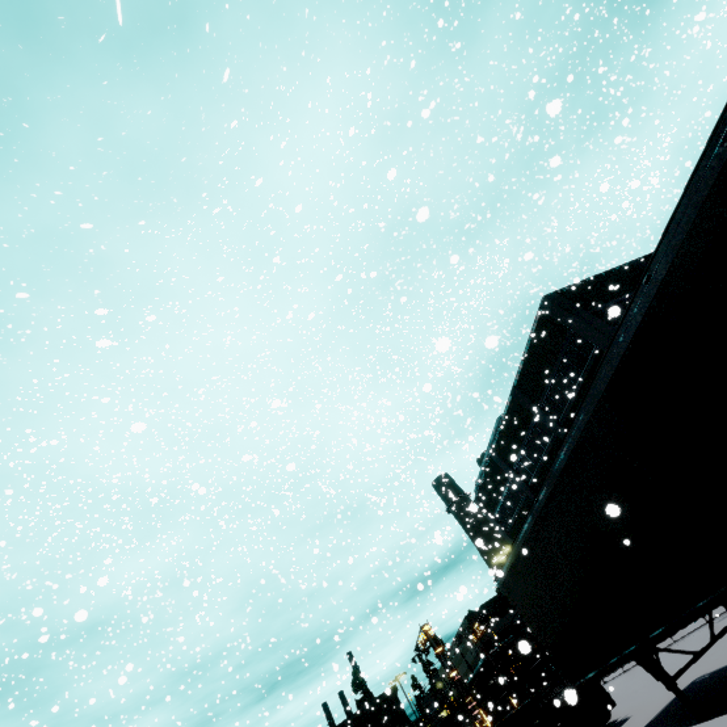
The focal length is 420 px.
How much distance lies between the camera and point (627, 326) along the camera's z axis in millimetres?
5737

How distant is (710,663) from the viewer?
11255 mm

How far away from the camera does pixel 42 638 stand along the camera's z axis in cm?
742

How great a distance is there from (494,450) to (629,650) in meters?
29.8

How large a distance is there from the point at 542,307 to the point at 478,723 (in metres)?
32.2

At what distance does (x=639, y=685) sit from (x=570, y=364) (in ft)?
54.8

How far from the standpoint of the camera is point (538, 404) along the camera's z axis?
2997 centimetres

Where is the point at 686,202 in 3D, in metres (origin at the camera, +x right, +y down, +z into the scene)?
(3.48, -1.74, 4.63)

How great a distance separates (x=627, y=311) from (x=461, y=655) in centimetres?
7315

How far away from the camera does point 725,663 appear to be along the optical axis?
10264 mm

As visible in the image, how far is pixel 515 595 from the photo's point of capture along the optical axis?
38.4 feet

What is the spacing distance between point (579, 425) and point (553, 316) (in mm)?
21261

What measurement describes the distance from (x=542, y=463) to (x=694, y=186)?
31298mm

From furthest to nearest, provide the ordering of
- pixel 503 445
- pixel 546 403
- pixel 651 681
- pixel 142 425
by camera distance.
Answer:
pixel 503 445, pixel 546 403, pixel 651 681, pixel 142 425

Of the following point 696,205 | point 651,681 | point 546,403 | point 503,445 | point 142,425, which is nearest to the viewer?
point 142,425

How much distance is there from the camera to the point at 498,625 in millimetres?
56814

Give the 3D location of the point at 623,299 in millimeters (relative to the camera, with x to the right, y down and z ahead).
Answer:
(16127, -4006, 26661)

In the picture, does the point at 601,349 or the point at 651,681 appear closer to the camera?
the point at 651,681

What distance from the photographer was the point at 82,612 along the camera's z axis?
5703mm

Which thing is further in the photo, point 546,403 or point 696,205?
point 546,403

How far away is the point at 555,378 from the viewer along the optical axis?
28568mm

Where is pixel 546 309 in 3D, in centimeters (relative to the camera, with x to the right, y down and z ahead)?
(1142, -346, 2667)
